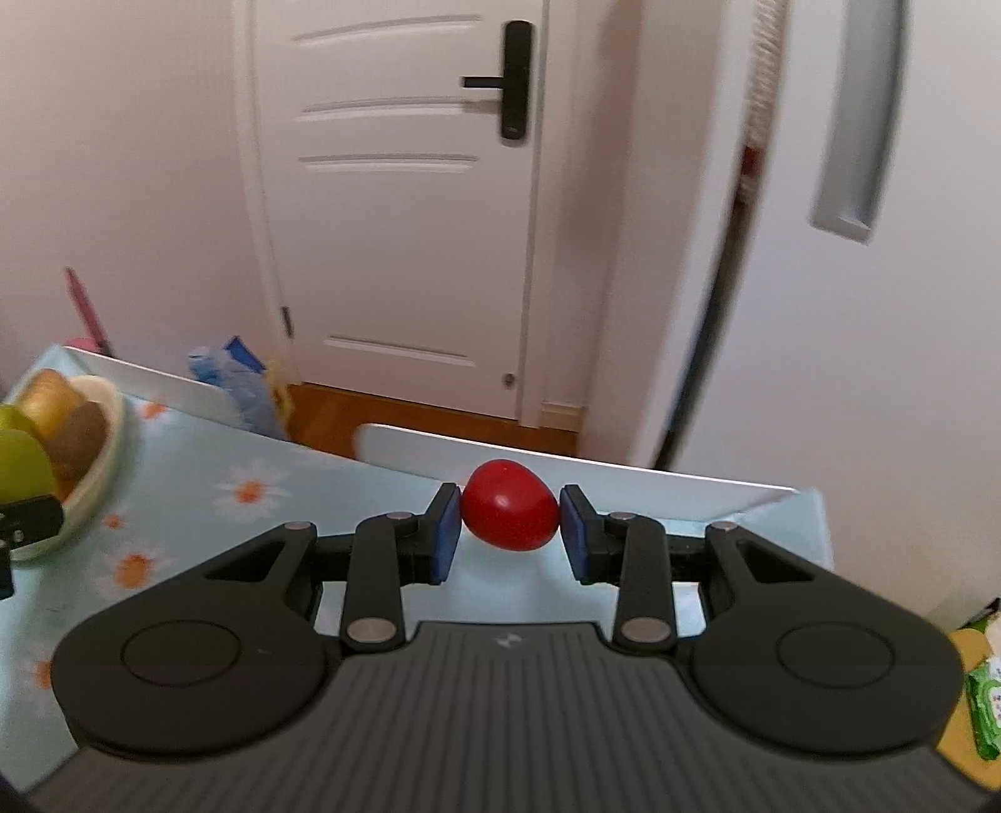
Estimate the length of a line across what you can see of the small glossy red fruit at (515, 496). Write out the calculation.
True size: about 2.6 cm
Edges: (491, 545), (529, 470)
Size in pixels = sqrt((529 - 491)^2 + (545 - 470)^2) = 84 px
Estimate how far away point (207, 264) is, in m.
1.021
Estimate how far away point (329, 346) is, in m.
1.386
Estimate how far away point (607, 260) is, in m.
1.044
